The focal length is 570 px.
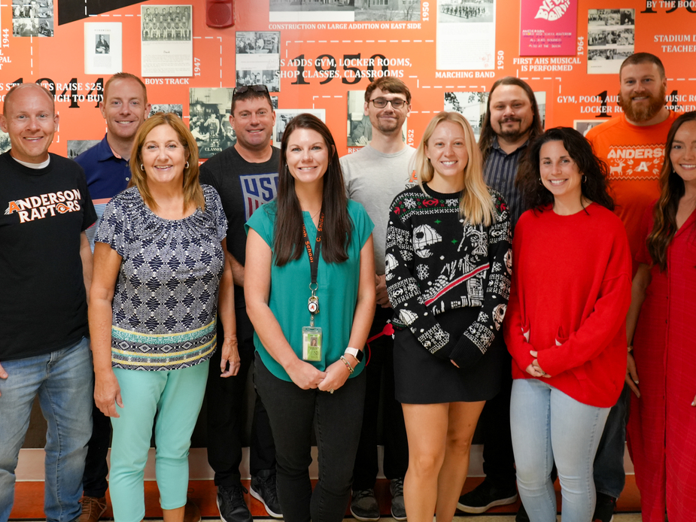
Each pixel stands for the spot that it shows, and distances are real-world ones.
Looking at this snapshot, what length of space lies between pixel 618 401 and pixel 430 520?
1064 millimetres

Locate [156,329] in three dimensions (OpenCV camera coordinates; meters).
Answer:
(-0.73, 0.26, 2.17)

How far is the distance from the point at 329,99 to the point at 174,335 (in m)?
1.73

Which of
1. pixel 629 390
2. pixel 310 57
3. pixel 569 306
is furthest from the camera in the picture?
pixel 310 57

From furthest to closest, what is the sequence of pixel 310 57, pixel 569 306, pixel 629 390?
1. pixel 310 57
2. pixel 629 390
3. pixel 569 306

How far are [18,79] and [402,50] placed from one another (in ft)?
7.13

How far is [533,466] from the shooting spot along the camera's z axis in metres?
2.22

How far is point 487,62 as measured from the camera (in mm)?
3257

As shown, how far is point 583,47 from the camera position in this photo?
3.24m

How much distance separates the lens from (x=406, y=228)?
2182mm

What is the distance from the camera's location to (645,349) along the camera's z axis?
7.66ft

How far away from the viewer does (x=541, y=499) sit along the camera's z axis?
2257mm

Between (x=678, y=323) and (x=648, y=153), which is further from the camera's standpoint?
(x=648, y=153)

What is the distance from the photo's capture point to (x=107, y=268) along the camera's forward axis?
215 centimetres

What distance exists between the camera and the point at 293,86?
328 centimetres

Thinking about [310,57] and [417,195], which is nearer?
[417,195]

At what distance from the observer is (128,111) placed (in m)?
2.80

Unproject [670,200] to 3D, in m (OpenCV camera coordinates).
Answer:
(1.29, -0.24, 2.26)

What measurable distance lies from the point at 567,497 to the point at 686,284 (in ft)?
3.11

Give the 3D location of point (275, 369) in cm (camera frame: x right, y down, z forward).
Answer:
(-28, 42, 218)

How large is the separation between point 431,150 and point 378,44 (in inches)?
51.5

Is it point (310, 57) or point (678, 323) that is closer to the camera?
point (678, 323)

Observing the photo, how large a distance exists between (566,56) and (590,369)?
6.44 ft
